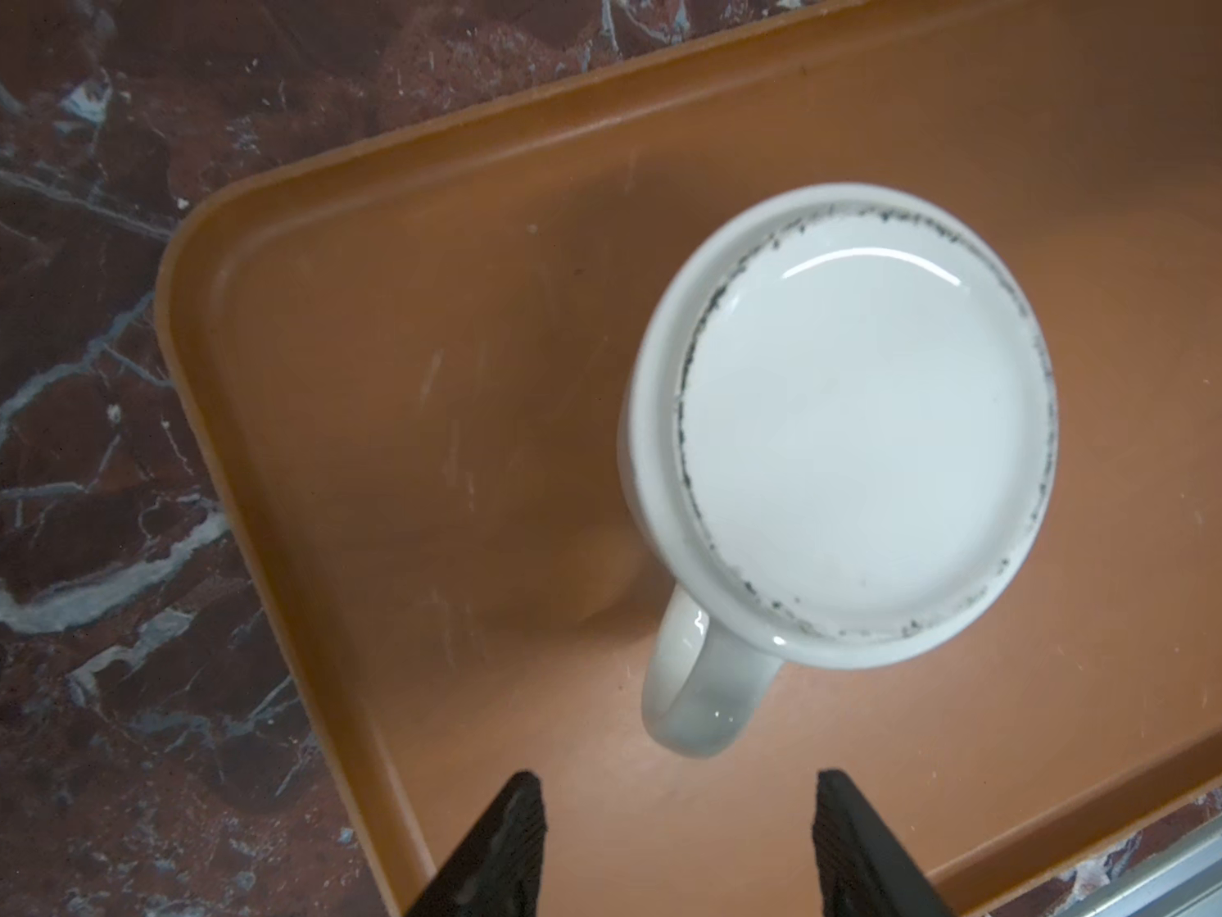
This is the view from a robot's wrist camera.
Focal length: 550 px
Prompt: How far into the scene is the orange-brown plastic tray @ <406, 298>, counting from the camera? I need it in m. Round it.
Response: 0.16 m

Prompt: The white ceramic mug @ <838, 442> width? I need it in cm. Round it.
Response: 8 cm

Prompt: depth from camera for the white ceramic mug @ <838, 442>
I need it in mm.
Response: 95 mm

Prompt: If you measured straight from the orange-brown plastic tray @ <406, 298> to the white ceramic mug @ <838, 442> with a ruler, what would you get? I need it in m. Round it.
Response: 0.13 m

